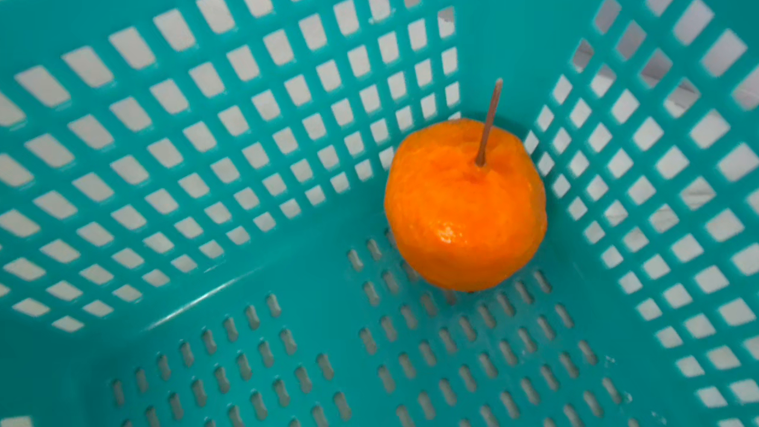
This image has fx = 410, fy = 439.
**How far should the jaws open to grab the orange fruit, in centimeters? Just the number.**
5.4

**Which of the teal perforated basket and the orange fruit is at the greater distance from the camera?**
orange fruit

